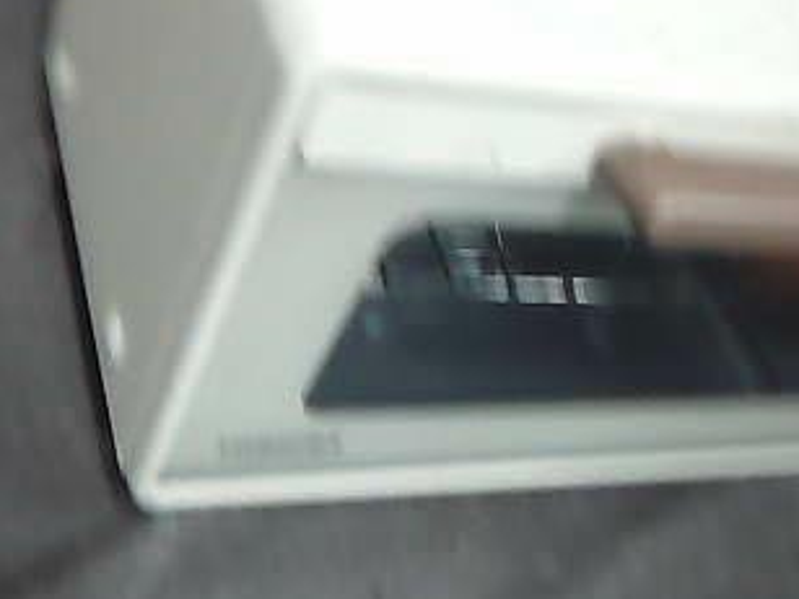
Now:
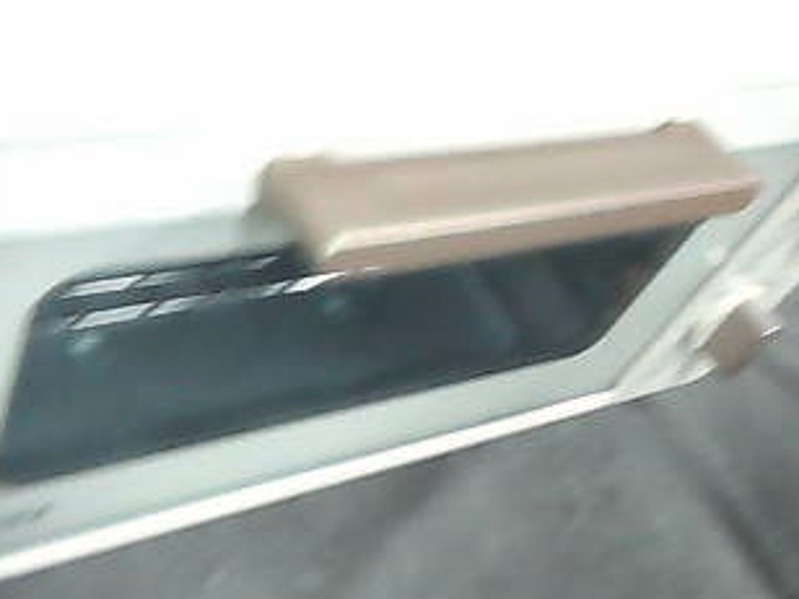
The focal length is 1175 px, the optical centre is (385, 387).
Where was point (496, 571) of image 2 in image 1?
[720, 595]
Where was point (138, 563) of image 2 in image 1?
[396, 518]
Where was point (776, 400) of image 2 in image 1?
out of view
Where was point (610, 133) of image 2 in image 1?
out of view
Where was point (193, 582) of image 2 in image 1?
[441, 544]
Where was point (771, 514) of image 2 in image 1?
out of view
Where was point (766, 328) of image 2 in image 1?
out of view
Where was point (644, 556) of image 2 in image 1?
out of view
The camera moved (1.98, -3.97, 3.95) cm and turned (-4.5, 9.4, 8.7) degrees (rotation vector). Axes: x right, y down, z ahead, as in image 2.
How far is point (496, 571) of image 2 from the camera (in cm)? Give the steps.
Match in image 1: (720, 595)
Lens distortion: small
Corrected for the turn = (720, 595) rotated by (4.5, -9.4, -8.7) degrees = (537, 459)
Disparity in y = 459 - 571 = -112 px
Pixels from centre = 459 - 387 = 72 px
Depth = (focal length * move down - pixels from centre * move ahead) / disparity = (1175 * (-3.97) - 72 * 3.95) / (-112) = (-4664.75 - 284.4) / (-112) = -4949.15 / (-112) = 44.2 cm
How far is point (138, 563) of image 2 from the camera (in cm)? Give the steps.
Match in image 1: (396, 518)
Lens distortion: small
Corrected for the turn = (396, 518) rotated by (4.5, -9.4, -8.7) degrees = (216, 438)
Disparity in y = 438 - 563 = -125 px
Pixels from centre = 438 - 387 = 51 px
Depth = (focal length * move down - pixels from centre * move ahead) / disparity = (1175 * (-3.97) - 51 * 3.95) / (-125) = (-4664.75 - 201.45) / (-125) = -4866.2 / (-125) = 38.9 cm
